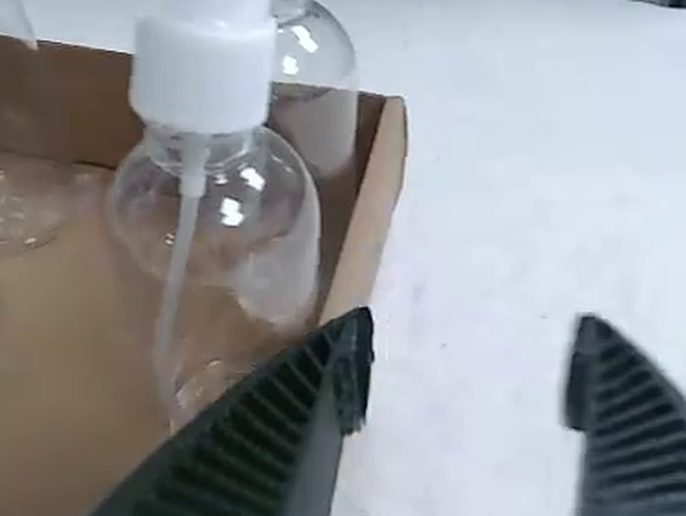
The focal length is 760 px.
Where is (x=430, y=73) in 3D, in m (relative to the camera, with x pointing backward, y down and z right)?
(-0.359, -0.088, 0.042)

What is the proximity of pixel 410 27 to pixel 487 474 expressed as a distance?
0.822 feet

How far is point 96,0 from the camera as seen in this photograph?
39.8cm

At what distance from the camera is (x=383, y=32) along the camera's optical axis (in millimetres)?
384

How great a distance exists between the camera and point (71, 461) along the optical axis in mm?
215

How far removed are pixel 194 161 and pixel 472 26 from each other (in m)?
0.285

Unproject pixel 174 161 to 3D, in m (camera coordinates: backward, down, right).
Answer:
(-0.143, -0.018, -0.031)

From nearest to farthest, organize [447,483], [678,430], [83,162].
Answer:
[678,430] → [447,483] → [83,162]

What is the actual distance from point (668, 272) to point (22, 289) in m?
0.219

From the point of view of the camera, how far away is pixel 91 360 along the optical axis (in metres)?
0.236

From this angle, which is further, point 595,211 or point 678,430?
point 595,211

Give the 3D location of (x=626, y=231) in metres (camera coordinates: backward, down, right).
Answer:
(-0.283, -0.010, 0.109)

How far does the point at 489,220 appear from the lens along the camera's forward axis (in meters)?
0.284

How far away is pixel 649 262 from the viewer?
0.893 feet

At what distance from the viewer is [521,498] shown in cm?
20.9

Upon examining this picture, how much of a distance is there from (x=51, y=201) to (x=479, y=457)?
0.168m

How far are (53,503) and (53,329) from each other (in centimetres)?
5.5

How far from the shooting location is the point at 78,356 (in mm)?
236

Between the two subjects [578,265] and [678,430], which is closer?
[678,430]

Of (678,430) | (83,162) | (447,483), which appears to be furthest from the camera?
(83,162)

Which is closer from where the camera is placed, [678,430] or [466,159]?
[678,430]

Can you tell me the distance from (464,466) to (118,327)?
0.370 ft

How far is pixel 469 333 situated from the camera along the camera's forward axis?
0.811 ft
